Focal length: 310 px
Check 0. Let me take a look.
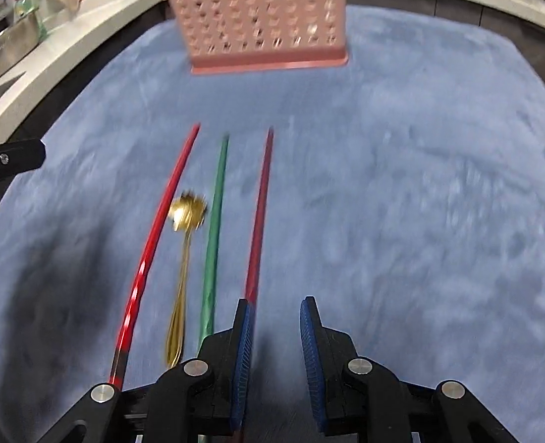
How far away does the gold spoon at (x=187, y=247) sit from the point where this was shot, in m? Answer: ~0.205 meters
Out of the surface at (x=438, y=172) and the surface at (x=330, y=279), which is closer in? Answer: The surface at (x=330, y=279)
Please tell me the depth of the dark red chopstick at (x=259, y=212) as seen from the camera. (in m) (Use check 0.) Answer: ~0.212 meters
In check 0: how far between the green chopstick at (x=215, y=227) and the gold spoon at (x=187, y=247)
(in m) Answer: ~0.024 meters
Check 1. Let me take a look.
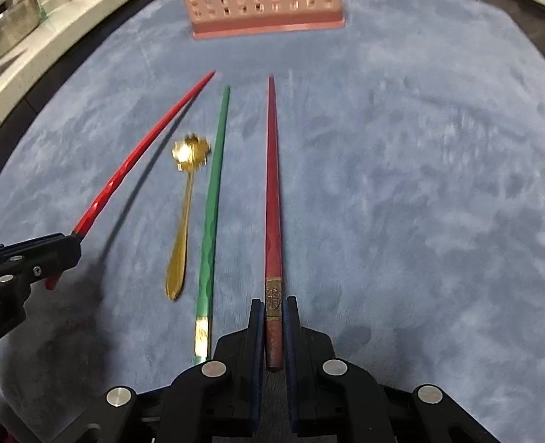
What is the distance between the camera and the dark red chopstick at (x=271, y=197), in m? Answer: ~0.178 meters
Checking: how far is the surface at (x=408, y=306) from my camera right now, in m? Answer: ~0.147 meters
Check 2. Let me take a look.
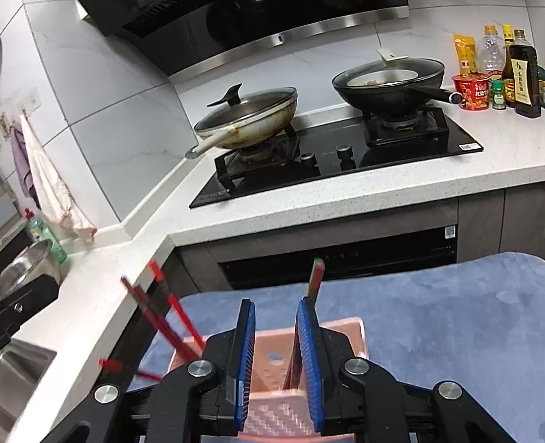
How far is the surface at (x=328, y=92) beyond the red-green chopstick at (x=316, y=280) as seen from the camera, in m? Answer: ~0.800 meters
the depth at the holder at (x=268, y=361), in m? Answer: ~0.296 meters
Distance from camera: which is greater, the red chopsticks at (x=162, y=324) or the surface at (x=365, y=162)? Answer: The surface at (x=365, y=162)
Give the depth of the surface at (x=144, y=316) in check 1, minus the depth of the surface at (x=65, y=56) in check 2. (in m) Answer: -0.436 meters
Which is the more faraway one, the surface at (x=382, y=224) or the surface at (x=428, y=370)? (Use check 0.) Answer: The surface at (x=382, y=224)
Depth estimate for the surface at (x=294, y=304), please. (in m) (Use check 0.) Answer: ~0.173 meters
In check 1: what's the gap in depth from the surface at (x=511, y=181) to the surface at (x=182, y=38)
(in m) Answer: ~0.169 meters
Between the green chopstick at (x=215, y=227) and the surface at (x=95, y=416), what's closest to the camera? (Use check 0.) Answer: The surface at (x=95, y=416)
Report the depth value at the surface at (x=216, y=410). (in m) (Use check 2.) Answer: ~0.065 meters
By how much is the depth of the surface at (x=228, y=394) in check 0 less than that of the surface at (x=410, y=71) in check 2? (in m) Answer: 0.664 meters
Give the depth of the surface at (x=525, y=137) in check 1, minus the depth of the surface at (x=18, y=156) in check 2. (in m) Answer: -0.465 meters
